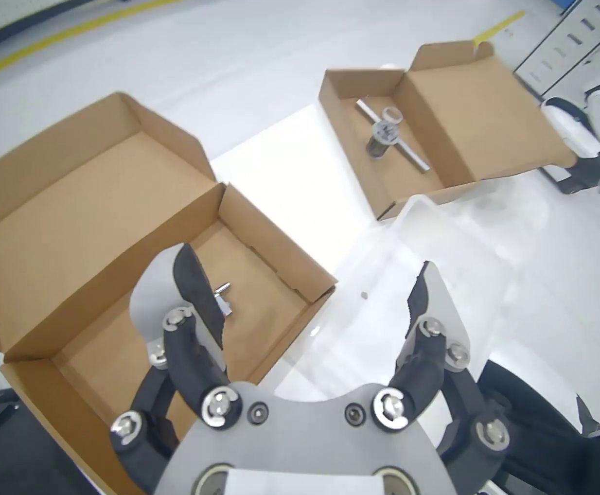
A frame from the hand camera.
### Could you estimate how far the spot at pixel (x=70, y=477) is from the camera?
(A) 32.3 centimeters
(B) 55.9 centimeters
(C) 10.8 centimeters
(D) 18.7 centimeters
A

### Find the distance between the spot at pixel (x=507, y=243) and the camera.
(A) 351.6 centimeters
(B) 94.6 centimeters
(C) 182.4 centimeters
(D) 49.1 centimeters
D

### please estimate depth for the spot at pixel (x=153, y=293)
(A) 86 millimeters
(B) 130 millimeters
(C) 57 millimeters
A

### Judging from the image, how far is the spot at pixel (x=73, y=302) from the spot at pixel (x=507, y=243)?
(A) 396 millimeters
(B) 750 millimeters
B

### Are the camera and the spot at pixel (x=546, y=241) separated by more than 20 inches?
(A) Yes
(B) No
A

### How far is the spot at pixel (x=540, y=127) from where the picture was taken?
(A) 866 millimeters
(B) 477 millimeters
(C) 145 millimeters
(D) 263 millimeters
B

